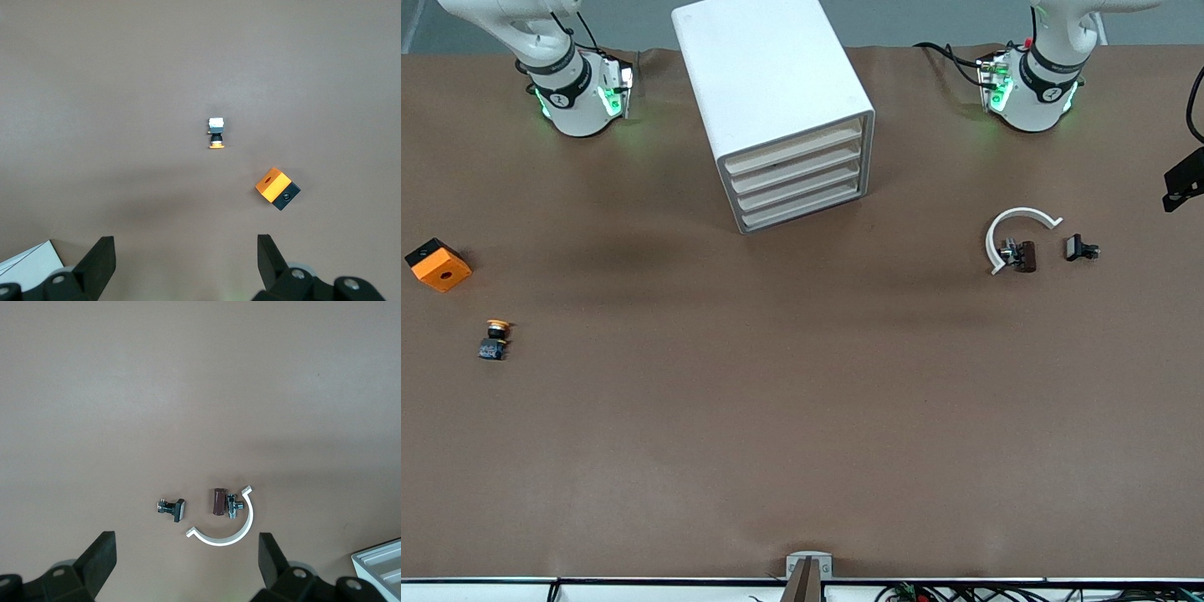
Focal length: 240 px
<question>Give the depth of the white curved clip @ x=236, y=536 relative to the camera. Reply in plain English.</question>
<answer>The white curved clip @ x=236, y=536 sits about 60.5 centimeters away.</answer>
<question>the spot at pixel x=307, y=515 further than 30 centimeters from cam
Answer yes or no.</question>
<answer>Yes.</answer>
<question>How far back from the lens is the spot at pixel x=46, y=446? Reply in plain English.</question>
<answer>Its depth is about 58.8 centimeters.</answer>
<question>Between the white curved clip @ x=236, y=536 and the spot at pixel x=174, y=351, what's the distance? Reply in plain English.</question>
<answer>It's about 46.5 centimeters.</answer>
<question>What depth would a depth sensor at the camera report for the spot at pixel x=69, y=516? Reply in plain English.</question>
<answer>61.7 centimeters from the camera.</answer>
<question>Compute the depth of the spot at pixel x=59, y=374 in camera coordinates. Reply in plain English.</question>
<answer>56.0 centimeters from the camera.</answer>
